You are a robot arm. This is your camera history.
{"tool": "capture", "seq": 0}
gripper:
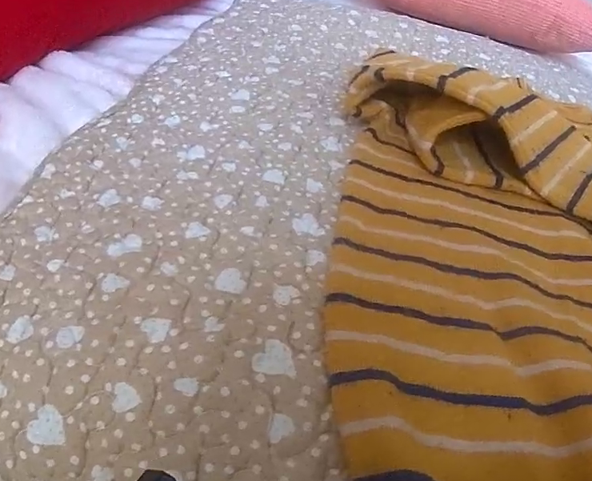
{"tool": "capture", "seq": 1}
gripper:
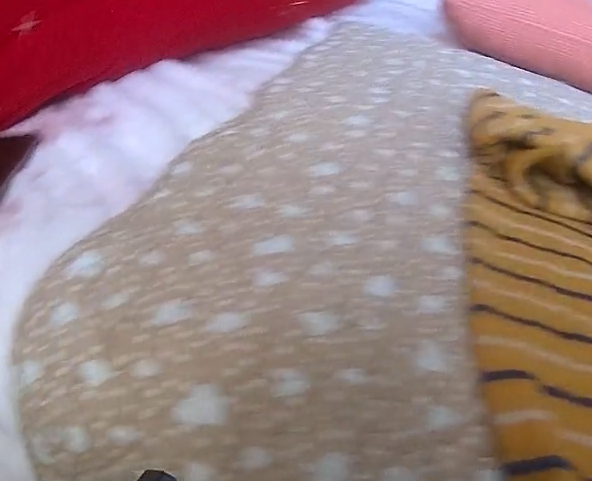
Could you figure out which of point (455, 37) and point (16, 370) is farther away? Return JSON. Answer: {"answer": "point (455, 37)"}
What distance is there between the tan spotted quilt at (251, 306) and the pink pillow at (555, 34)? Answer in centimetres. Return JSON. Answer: {"answer_cm": 65.1}
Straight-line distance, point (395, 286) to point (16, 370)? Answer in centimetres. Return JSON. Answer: {"answer_cm": 19.1}
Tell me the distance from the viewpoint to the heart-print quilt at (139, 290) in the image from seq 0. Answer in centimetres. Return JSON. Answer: {"answer_cm": 21.3}
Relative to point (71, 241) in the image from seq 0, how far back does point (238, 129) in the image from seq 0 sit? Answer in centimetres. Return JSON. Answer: {"answer_cm": 10.4}
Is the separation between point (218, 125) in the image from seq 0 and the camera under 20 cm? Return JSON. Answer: {"answer": false}
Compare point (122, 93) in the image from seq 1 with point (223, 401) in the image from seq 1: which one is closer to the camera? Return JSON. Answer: {"answer": "point (223, 401) in the image from seq 1"}
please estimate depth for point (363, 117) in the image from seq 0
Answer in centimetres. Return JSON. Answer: {"answer_cm": 36.4}
